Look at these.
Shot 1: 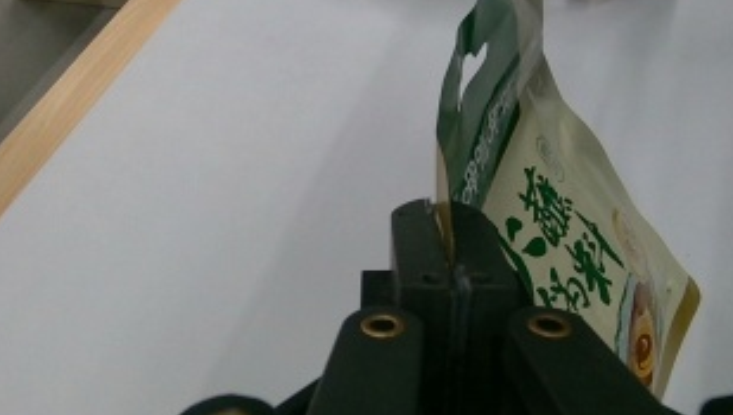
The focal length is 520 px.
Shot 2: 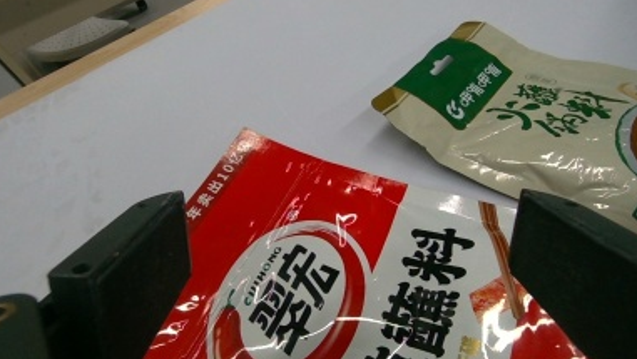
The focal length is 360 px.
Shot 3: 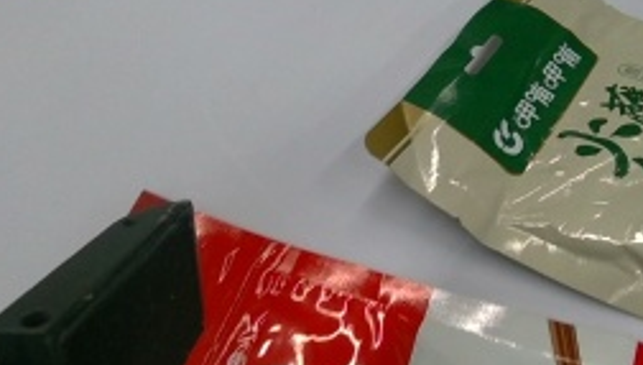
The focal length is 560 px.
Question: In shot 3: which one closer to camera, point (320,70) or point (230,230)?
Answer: point (230,230)

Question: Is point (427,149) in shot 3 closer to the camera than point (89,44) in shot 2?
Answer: yes

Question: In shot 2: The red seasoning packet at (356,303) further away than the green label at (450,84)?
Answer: no

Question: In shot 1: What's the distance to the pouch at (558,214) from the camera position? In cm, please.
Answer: about 15.8 cm

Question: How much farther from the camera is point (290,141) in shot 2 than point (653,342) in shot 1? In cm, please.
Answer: 5.6 cm

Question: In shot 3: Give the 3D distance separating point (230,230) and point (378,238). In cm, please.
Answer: about 4.9 cm

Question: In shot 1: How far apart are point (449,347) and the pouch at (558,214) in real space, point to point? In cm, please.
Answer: about 9.2 cm

